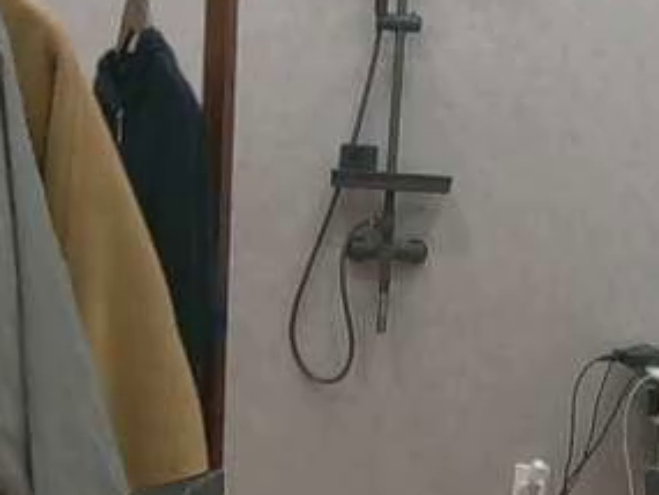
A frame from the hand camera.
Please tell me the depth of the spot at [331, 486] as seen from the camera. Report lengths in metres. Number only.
2.252
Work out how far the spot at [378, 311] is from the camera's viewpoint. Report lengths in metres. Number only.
2.137
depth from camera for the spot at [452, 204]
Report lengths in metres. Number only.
2.190
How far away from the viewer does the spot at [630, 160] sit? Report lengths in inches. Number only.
85.0
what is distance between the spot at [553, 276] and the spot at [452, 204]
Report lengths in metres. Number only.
0.304
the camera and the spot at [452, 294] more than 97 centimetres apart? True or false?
true
